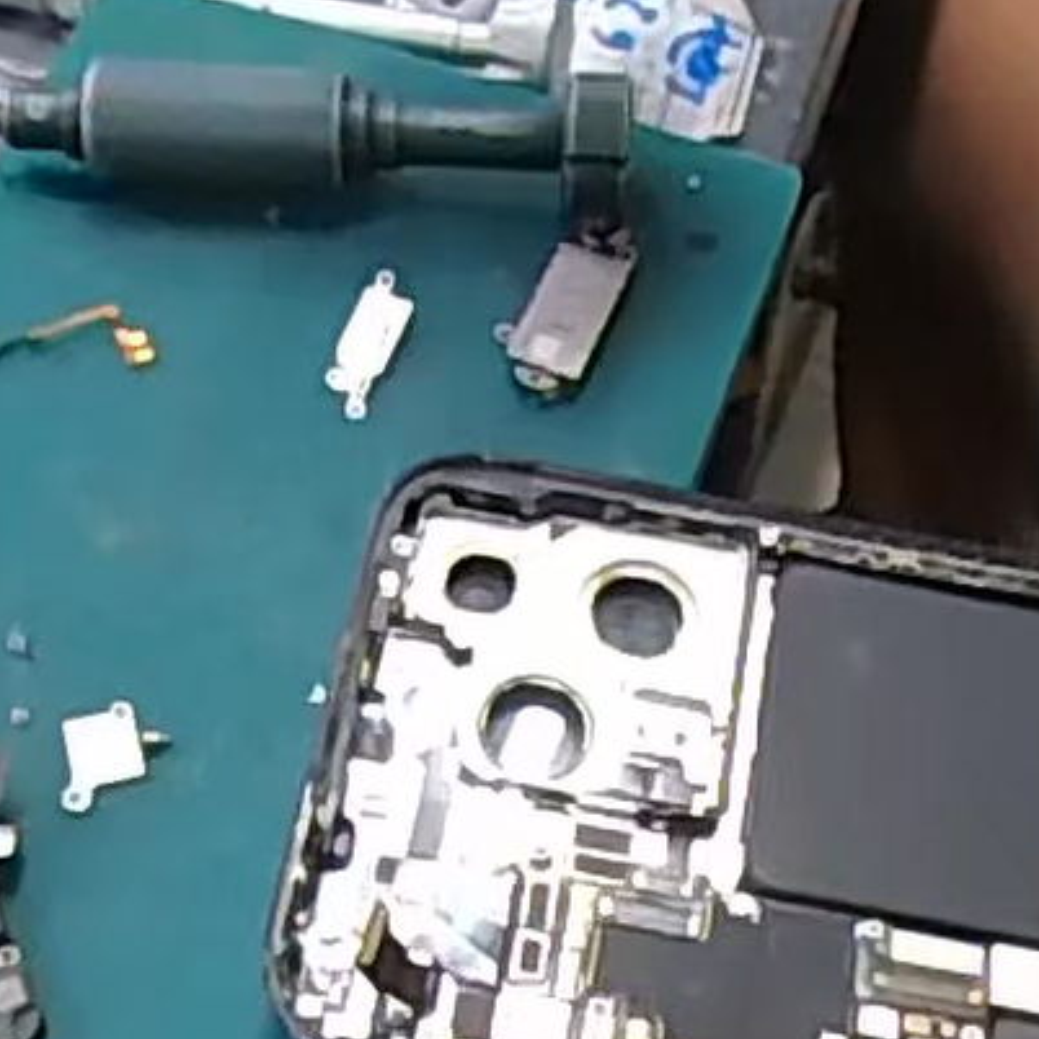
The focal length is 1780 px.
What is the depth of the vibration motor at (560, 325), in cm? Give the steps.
Edges: (621, 228), (537, 397)
Actual size ≈ 2.5 cm
Size in the image = sqrt((621 - 537)^2 + (397 - 228)^2) = 189 px
Depth = focal length * actual size / size in the image = 1780 * 2.5 / 189 = 23.5 cm
